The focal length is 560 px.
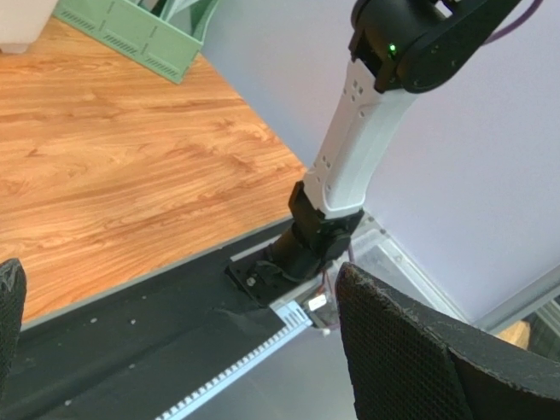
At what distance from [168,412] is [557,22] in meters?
0.73

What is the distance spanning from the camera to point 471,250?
37.84 inches

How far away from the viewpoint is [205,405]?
557 millimetres

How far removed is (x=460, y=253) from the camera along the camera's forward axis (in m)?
0.97

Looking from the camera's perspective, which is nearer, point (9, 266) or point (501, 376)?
point (501, 376)

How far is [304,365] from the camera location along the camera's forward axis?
68.4cm

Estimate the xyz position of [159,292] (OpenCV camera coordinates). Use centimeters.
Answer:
(-13.8, 9.4, 61.9)

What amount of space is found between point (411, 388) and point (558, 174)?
33.79 inches

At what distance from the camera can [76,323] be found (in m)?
0.53

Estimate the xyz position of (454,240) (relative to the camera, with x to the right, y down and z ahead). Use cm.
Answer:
(27.8, 4.9, 97.0)

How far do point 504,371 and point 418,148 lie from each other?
0.92 metres

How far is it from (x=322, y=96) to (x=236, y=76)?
189 millimetres

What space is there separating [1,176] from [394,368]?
593mm

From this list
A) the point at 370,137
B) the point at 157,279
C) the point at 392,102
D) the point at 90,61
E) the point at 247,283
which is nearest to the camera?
the point at 392,102

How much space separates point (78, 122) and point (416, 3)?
464 mm

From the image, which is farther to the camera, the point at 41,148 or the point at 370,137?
the point at 41,148

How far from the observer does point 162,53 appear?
3.046 feet

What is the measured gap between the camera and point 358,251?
3.096ft

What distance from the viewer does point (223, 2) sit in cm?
109.0

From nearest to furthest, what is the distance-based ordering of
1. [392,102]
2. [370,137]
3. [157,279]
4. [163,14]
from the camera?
[392,102] → [370,137] → [157,279] → [163,14]

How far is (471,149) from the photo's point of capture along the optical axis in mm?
927

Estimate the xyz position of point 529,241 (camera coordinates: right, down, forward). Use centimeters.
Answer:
(36.9, 4.6, 91.3)

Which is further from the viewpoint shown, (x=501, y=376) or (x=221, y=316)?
(x=221, y=316)
